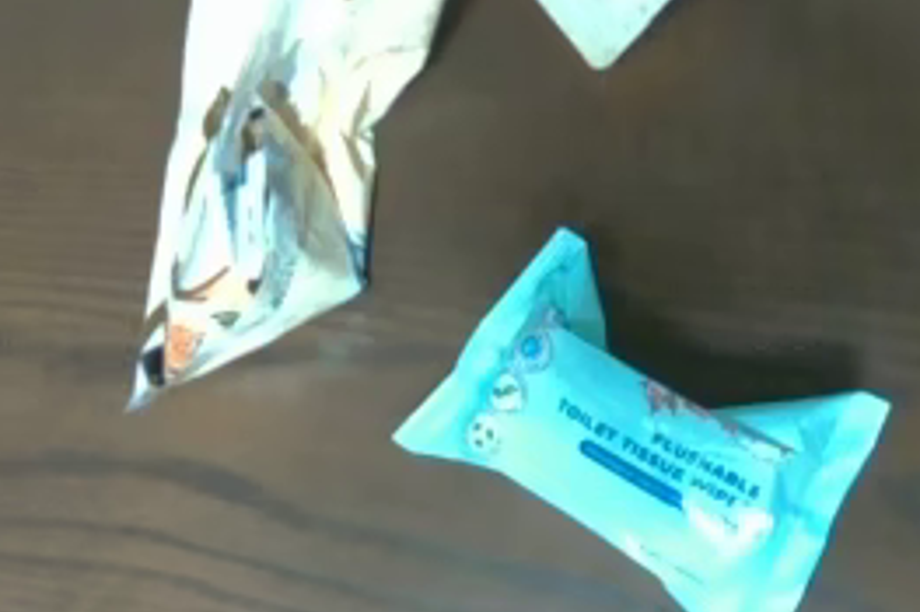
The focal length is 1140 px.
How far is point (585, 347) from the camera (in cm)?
32.9
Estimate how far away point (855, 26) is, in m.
0.375
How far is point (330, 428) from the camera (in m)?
0.397
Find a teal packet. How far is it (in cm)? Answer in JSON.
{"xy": [704, 487], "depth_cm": 31.5}
